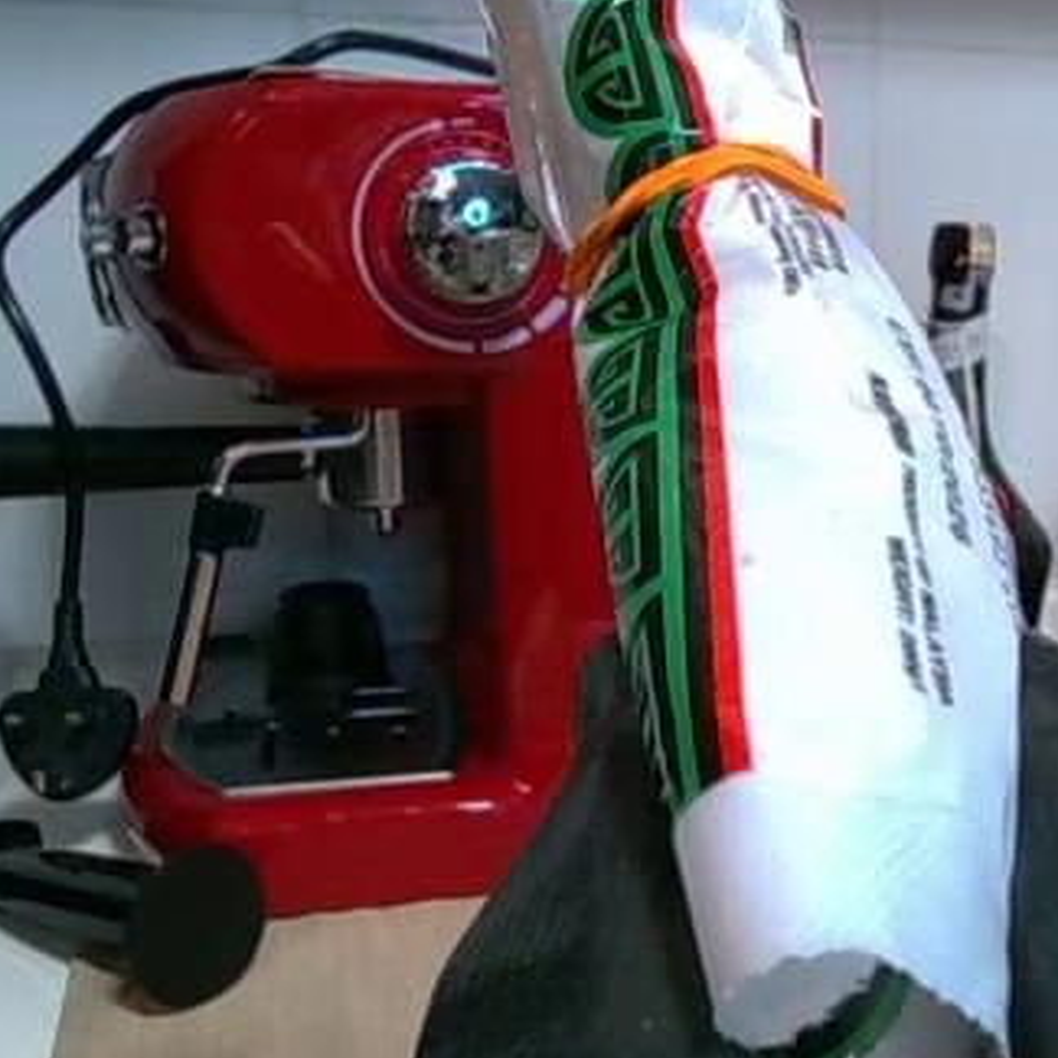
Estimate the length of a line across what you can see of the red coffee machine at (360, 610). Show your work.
Physical span ≈ 26.5 cm
Endpoints: (319, 74), (383, 904)
Span in the image = sqrt((383 - 319)^2 + (904 - 74)^2) = 832 px
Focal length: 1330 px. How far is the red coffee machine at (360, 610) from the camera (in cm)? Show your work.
Depth = focal length * physical span / span in the image = 1330 * 26.5 / 832 = 42.4 cm
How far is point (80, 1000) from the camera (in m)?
0.39
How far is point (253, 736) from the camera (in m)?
0.50
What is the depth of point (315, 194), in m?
0.40
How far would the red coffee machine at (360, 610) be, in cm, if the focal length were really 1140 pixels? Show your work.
Depth = focal length * physical span / span in the image = 1140 * 26.5 / 832 = 36.3 cm
